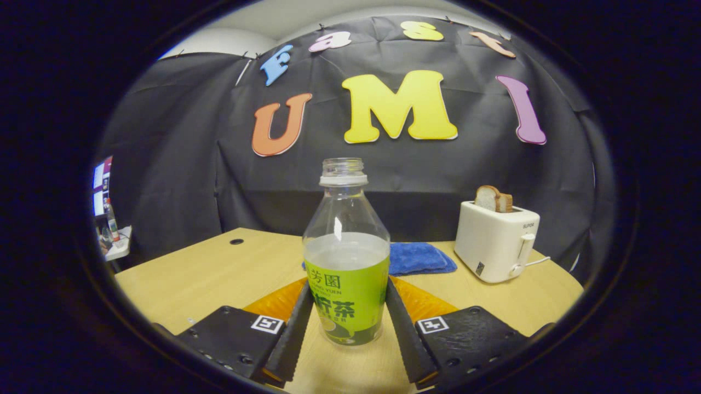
How far are the tabletop at (219, 273) and the soft blue towel at (419, 258) from each other?

518 mm

How far are the spot at (402, 309) and the smooth white toaster at (495, 241) from each other?

292 mm

How far are the spot at (426, 282) and the spot at (429, 261) from each other?

72 mm

